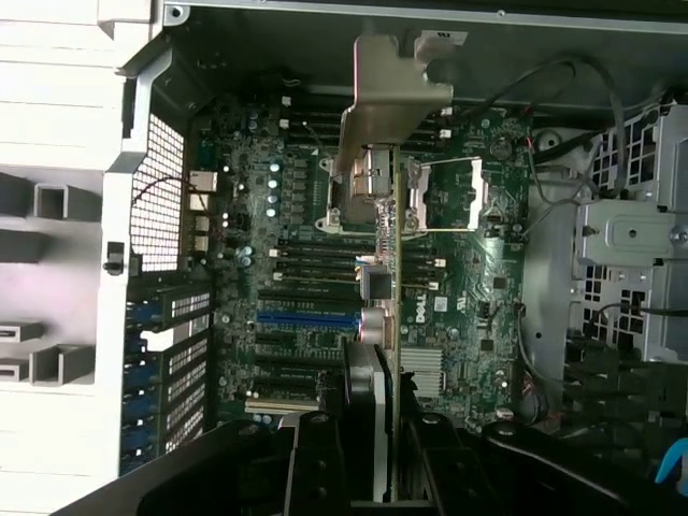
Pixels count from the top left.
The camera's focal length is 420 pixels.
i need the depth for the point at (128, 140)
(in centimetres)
25.8
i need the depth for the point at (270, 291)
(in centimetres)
38.8
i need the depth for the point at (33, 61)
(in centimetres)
41.2
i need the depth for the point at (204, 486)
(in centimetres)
8.5
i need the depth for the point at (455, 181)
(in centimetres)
39.1
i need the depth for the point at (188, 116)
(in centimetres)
34.0
